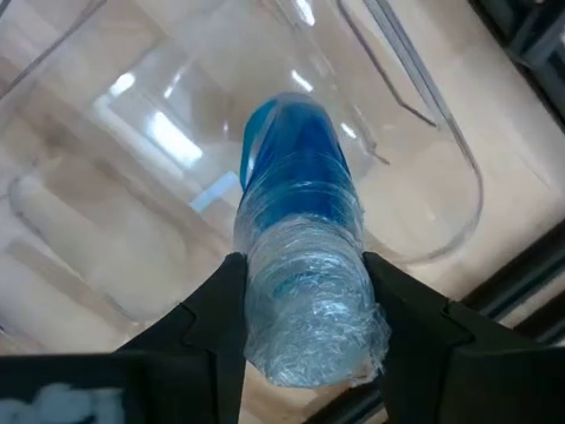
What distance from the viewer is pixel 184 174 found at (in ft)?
0.856

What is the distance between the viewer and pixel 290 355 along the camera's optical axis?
88mm

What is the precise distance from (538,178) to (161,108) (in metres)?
0.267

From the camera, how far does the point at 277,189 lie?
122 mm

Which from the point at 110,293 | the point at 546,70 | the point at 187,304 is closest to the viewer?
the point at 187,304

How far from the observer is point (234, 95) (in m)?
0.245

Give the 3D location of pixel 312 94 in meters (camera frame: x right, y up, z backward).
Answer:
(0.019, 0.076, -0.248)

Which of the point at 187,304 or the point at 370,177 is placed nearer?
the point at 187,304

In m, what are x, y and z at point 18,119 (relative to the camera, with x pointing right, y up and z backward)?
(-0.171, 0.060, -0.242)

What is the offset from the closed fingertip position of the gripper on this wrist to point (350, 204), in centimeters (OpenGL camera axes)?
(1.3, 2.1, -1.2)

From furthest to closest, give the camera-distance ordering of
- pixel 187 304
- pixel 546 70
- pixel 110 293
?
pixel 110 293 > pixel 546 70 > pixel 187 304

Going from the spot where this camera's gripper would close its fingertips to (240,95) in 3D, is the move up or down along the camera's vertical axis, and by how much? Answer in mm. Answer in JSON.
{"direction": "up", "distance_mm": 93}

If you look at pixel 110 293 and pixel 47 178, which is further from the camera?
pixel 110 293

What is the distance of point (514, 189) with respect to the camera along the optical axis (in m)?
0.278

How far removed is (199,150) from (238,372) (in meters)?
0.186

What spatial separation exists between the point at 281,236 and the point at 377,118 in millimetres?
180

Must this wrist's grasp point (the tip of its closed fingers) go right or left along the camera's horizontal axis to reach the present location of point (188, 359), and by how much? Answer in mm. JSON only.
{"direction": "left", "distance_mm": 22}

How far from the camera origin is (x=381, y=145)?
0.262 meters

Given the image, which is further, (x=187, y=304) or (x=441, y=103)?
(x=441, y=103)

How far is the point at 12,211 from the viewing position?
0.861 feet

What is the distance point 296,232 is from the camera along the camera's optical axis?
3.98 inches

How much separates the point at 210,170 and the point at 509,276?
9.45 inches

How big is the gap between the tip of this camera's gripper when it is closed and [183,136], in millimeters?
175

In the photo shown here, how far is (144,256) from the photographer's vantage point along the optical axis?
0.920 feet

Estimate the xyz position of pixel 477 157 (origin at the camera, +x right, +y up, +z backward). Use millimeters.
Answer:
(136, 38, -269)

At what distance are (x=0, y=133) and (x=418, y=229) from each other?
295 millimetres

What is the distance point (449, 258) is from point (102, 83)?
274 millimetres
